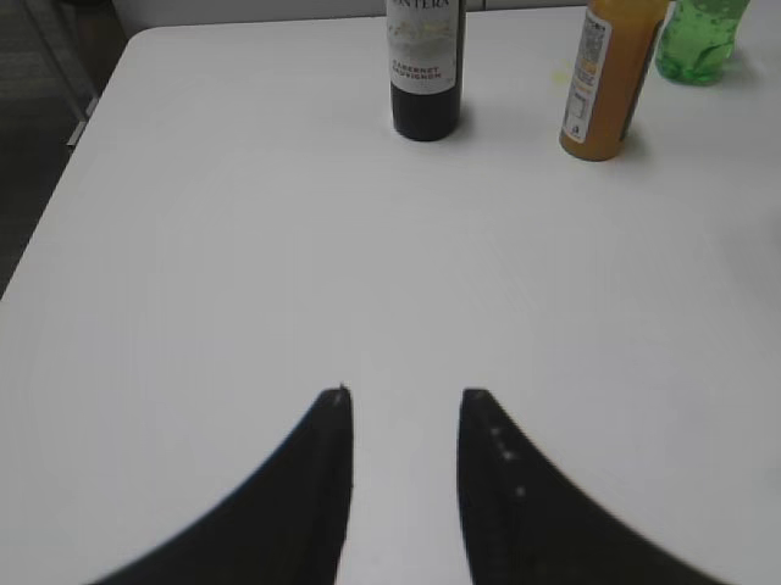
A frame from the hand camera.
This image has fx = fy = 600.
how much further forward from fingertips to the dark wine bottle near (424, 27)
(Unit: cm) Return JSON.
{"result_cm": 36.8}
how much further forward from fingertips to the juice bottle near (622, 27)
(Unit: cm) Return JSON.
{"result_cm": 33.9}
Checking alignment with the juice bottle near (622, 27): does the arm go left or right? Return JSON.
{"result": "right"}
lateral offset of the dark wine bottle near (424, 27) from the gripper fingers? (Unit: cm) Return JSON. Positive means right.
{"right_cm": 1.7}
